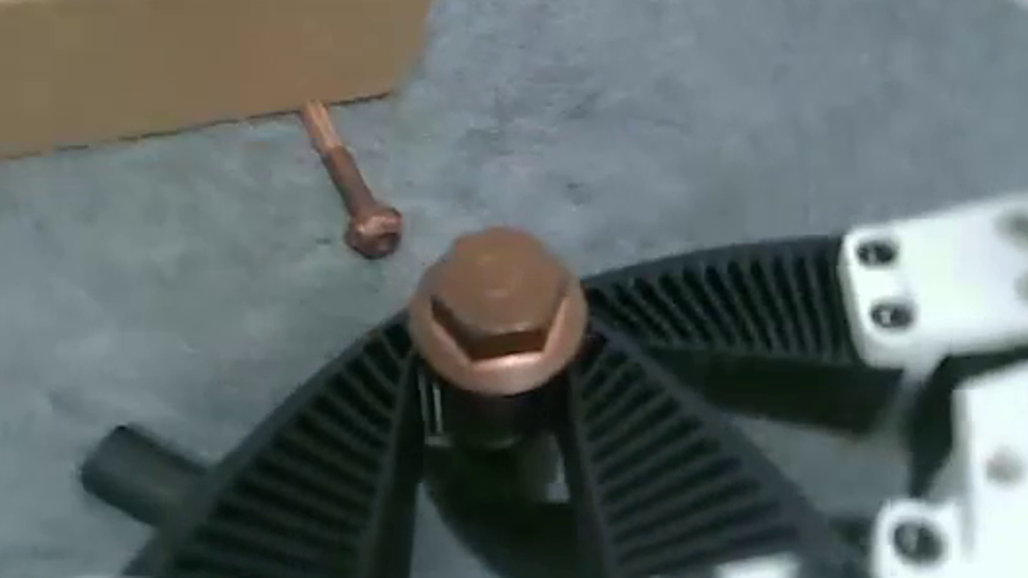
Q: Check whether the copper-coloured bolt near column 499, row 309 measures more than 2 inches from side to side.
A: No.
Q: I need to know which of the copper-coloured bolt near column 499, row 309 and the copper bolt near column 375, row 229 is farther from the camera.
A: The copper bolt.
